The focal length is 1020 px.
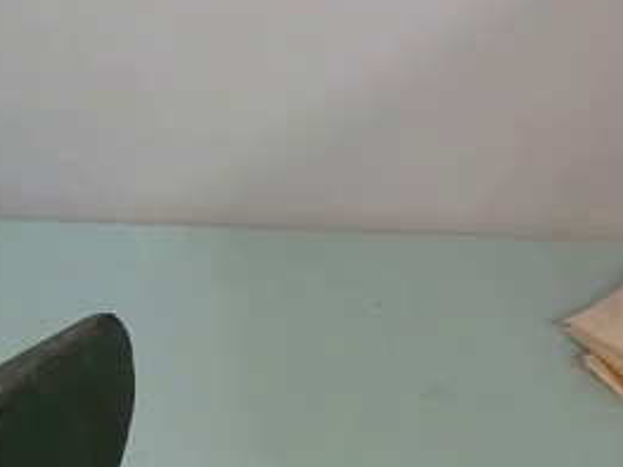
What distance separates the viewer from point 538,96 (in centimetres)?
82.1

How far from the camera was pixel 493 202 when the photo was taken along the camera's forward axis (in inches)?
35.14

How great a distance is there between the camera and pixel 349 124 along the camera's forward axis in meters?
0.807

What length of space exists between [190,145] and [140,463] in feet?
0.821

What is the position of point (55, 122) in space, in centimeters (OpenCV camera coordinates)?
(-18.3, -8.2, 76.3)

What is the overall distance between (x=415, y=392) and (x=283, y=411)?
10.3cm

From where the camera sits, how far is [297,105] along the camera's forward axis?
0.787m

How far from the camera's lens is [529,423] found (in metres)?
0.752

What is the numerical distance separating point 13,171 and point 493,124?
1.237ft

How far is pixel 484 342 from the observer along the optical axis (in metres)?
0.809

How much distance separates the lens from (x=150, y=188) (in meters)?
0.817

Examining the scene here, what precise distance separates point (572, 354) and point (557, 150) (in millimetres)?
177

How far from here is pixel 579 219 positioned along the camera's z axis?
0.924 m

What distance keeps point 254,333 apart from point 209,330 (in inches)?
1.30

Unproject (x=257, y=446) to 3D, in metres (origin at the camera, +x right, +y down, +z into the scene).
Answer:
(-0.034, 0.142, 0.692)

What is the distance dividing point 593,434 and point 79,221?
430mm

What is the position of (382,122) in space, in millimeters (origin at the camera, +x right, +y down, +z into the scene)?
(59, -89, 812)

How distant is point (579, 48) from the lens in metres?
0.793
